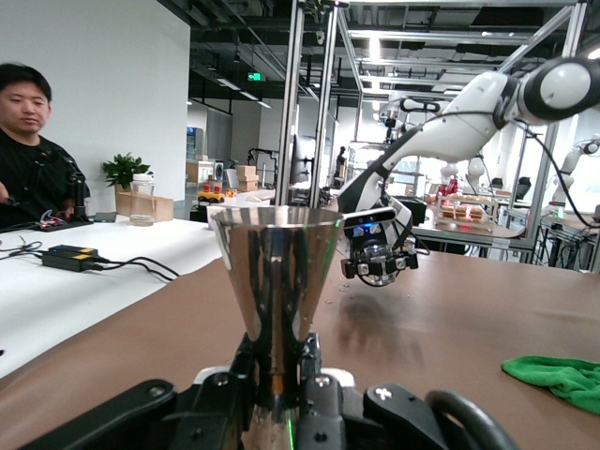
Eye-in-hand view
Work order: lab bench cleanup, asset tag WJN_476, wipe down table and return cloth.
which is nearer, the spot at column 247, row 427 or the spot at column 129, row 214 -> spot at column 247, row 427
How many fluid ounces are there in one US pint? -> 16 US fluid ounces
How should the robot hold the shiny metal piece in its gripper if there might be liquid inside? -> Keep it upright and move slowly.
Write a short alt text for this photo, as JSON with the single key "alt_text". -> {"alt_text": "View from a gripper holding a shiny metal vessel over a brown table, with a white robot arm ahead and a person seated at the left."}
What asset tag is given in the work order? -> WJN_476
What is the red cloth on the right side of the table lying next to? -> The cloth is green, not red; it lies on the brown table surface.
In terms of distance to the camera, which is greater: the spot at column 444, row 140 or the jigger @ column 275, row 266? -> spot at column 444, row 140
